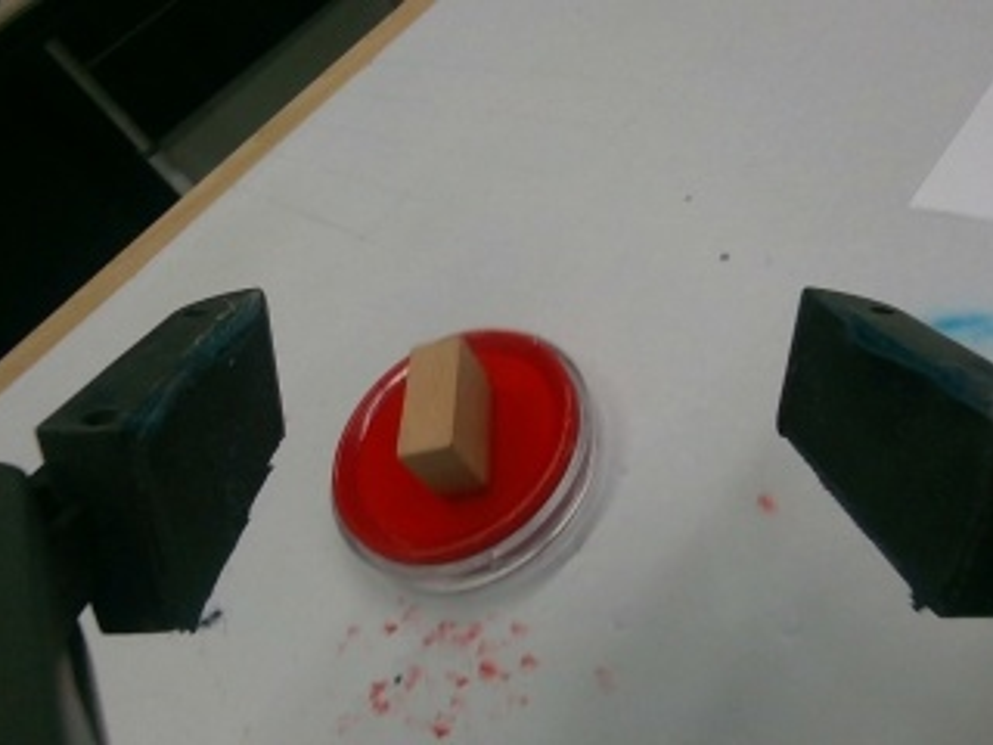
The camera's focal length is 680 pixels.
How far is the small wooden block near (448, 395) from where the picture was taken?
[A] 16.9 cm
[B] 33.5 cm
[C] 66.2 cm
A
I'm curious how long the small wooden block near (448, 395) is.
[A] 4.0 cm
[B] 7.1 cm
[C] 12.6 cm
A
